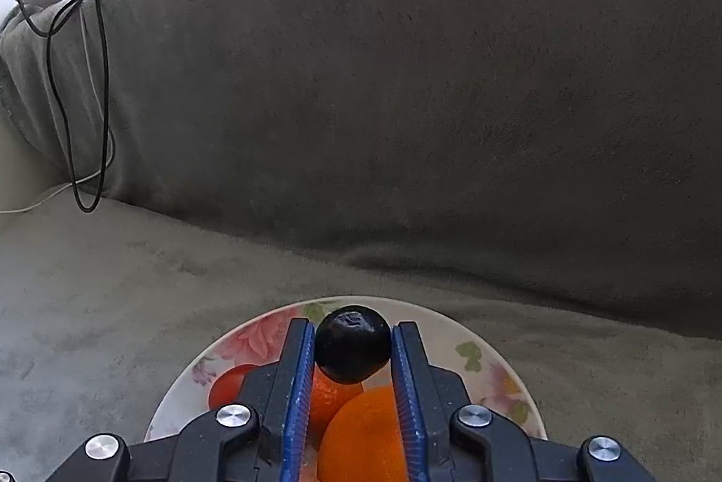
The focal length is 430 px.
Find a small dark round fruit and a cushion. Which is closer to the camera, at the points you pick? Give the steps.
Small dark round fruit: at (353, 337), depth ≈ 12.3 cm
Cushion: at (62, 339), depth ≈ 26.8 cm
Compare the depths: 12.3 < 26.8
Closer: small dark round fruit
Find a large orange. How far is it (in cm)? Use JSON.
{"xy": [362, 463], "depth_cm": 12.7}
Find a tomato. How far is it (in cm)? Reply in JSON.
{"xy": [221, 390], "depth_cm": 17.3}
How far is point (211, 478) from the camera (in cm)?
6.0
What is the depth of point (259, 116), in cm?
24.3
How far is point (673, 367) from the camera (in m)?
0.17
